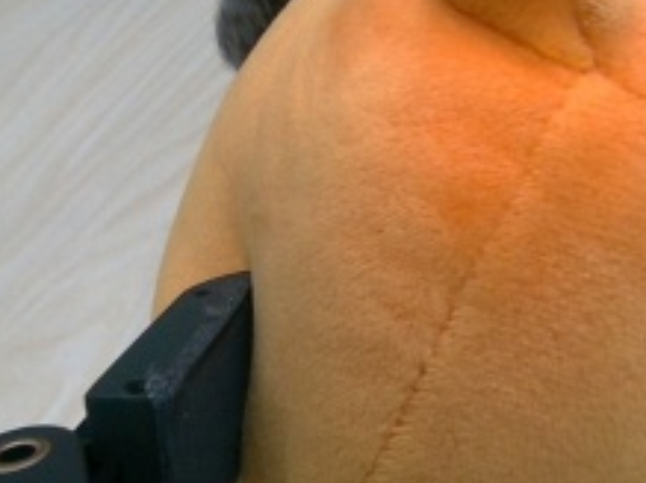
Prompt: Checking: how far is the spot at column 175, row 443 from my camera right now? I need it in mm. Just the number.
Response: 68

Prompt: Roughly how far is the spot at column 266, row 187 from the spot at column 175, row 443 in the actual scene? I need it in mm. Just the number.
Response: 33

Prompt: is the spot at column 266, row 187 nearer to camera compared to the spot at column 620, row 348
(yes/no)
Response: no

